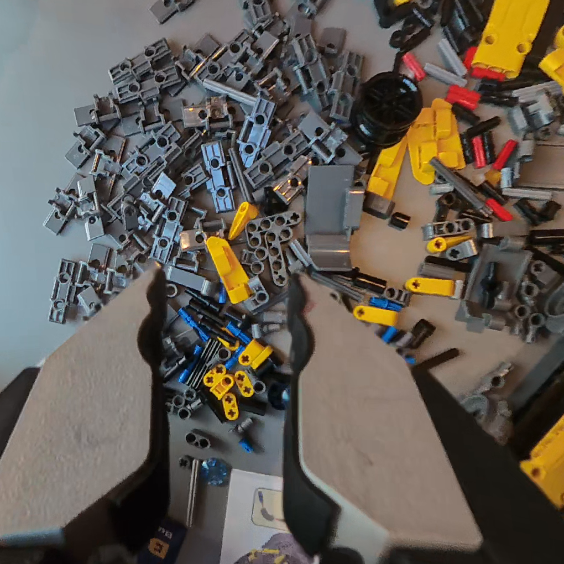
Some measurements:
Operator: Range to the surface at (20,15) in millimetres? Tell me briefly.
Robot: Looks like 266 mm.
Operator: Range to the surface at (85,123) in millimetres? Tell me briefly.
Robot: Looks like 252 mm.
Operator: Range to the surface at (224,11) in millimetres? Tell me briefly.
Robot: Looks like 266 mm.
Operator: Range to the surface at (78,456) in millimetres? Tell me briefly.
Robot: Looks like 68 mm.
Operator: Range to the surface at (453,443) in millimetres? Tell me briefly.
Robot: Looks like 79 mm.
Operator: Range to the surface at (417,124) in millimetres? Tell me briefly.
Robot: Looks like 255 mm.
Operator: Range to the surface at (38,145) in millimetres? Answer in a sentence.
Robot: I'd say 262 mm.
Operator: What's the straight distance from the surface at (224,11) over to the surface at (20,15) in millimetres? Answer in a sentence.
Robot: It comes to 125 mm.
